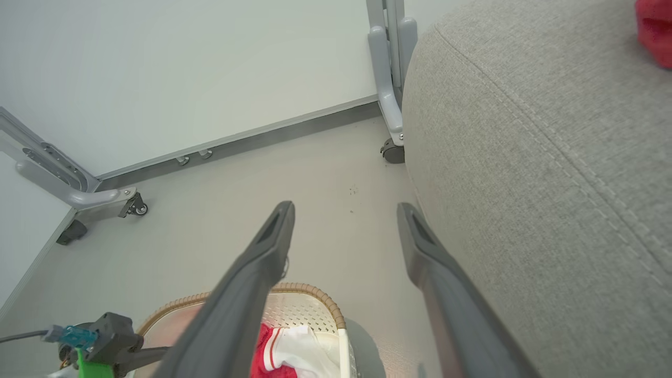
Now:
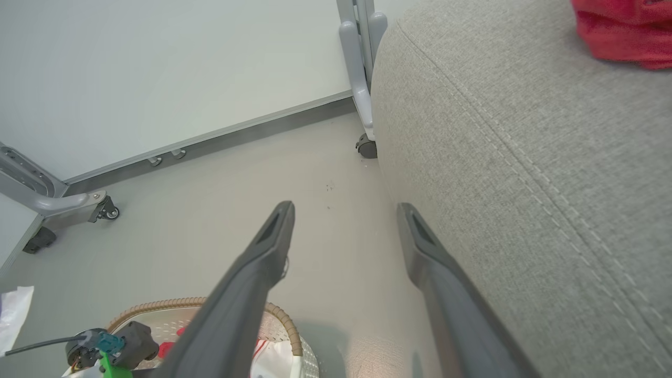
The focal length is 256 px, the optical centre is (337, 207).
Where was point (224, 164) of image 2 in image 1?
[249, 166]
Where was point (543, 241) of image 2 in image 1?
[609, 257]
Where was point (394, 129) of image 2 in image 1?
[431, 135]
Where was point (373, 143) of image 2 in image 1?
[399, 148]
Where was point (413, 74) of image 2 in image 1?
[456, 80]
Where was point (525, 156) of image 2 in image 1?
[587, 167]
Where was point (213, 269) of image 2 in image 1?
hidden
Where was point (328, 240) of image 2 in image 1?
[351, 244]
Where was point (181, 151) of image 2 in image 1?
[208, 151]
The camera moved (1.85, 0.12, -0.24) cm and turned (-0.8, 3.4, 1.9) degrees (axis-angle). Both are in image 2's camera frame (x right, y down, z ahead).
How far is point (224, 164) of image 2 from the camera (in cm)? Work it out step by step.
Same point in image 1: (249, 166)
Lens distortion: small
With the camera's turn undone = (249, 166) rotated by (0.8, -3.4, -1.9) degrees = (230, 165)
Shift in x = 230 − 224 = 6 px, too small to triangulate
Depth by eye ≈ 76.9 cm
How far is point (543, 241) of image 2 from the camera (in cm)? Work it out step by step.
Same point in image 1: (609, 257)
Lens distortion: too large to triangulate
Depth by eye ≈ 12.0 cm
